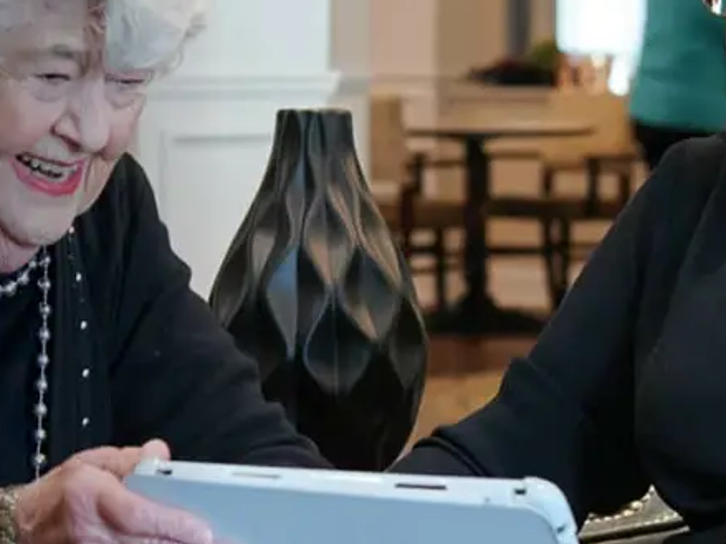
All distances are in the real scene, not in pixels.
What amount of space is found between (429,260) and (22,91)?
8.52 m

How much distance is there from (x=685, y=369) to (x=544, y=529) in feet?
1.65

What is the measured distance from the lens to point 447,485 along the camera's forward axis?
3.84ft

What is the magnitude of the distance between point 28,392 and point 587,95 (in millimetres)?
8584

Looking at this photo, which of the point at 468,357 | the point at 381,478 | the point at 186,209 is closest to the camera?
the point at 381,478

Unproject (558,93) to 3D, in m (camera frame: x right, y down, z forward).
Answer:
(0.96, -0.88, 10.35)

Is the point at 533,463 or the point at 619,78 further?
the point at 619,78

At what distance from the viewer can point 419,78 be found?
11302 mm

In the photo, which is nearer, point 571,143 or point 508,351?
point 508,351

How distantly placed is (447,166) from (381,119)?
490 mm

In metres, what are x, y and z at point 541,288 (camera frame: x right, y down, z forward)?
(0.82, 0.08, 9.67)

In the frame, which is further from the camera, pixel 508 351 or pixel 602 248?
pixel 508 351

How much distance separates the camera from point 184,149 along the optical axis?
4.42m

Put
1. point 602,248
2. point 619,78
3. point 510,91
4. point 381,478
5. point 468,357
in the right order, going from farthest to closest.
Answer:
point 619,78 > point 510,91 > point 468,357 > point 602,248 > point 381,478

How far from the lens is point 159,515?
1.28 meters

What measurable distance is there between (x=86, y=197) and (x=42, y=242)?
0.05 metres

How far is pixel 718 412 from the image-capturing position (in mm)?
1612

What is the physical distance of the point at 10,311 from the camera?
162 cm

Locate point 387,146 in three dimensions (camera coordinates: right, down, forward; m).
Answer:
(0.10, -0.52, 8.63)

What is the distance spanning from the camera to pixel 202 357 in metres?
1.72

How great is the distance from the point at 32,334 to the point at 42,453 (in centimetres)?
9

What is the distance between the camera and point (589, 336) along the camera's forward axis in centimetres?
175

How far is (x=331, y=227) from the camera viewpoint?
7.29 ft
